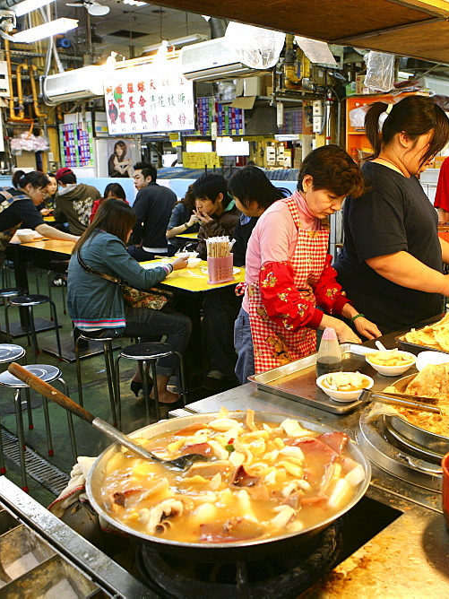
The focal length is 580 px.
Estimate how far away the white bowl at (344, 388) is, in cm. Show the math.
Edge pixels: (316, 384), (373, 384)
Actual size ~ 16.8 cm
Size in pixels = 373 - 316 = 57 px
Depth = focal length * actual size / size in pixels = 580 * 16.8 / 57 = 170.9 cm
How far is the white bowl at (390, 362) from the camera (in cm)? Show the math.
Edge pixels: (365, 359), (416, 357)
Actual size ~ 16.6 cm
Size in pixels = sqrt((416 - 365)**2 + (359 - 357)**2) = 51 px
Depth = focal length * actual size / size in pixels = 580 * 16.6 / 51 = 188.8 cm
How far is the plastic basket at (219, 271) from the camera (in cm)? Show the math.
Edge pixels: (220, 257), (220, 283)
Actual size ~ 21.0 cm
Size in pixels = 283 - 257 = 26 px
Depth = focal length * actual size / size in pixels = 580 * 21.0 / 26 = 468.5 cm
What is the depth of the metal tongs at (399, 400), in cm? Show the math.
Edge pixels: (360, 395), (438, 406)
Actual size ~ 21.7 cm
Size in pixels = sqrt((438 - 360)**2 + (406 - 395)**2) = 79 px
Depth = focal length * actual size / size in pixels = 580 * 21.7 / 79 = 159.3 cm
